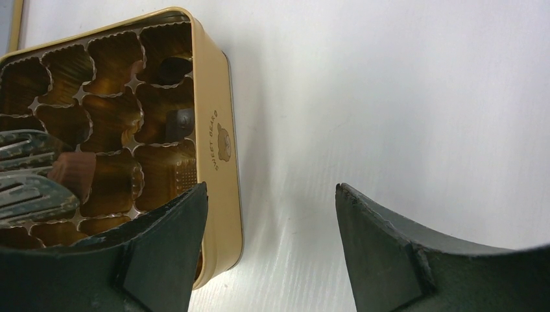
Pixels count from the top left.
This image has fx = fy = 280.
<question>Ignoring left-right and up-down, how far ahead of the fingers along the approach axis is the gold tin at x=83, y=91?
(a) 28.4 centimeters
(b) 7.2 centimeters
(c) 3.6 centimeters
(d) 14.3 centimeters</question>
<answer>b</answer>
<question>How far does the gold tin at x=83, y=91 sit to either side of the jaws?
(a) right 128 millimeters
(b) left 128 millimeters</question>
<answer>b</answer>
